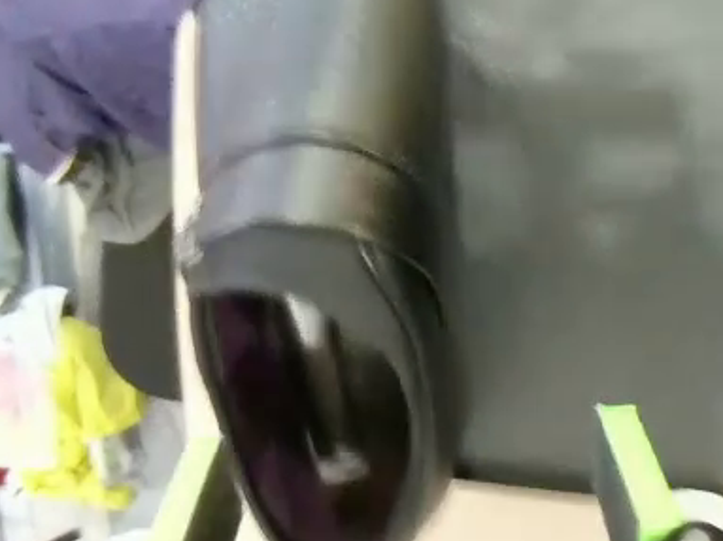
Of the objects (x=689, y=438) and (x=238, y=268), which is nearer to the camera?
(x=238, y=268)

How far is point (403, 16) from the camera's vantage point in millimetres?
192

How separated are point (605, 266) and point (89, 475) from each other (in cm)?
142.1

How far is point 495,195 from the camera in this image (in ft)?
0.785

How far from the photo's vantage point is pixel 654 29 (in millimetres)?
204

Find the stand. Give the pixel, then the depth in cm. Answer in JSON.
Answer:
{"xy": [608, 149], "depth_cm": 22.1}

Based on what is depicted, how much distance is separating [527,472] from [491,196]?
0.117 metres

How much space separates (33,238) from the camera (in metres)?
1.428

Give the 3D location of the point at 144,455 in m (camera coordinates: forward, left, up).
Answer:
(1.523, 0.513, -0.434)

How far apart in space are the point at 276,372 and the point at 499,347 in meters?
0.099

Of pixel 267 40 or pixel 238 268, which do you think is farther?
pixel 267 40

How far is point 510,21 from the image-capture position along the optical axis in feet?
0.722

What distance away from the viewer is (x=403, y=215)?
17.6 centimetres

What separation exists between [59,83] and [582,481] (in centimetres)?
72.7

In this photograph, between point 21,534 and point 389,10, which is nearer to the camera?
point 389,10

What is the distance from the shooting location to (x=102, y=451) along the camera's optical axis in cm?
139.7

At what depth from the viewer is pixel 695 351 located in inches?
9.04

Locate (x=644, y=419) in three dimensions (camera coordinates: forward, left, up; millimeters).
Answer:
(244, -108, -58)
